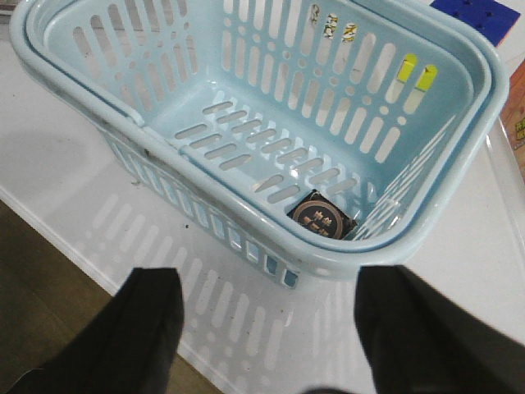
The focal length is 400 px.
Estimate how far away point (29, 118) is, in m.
0.47
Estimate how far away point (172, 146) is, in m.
0.24
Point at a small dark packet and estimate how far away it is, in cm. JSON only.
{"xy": [316, 213], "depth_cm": 39.1}
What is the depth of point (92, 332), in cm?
8.5
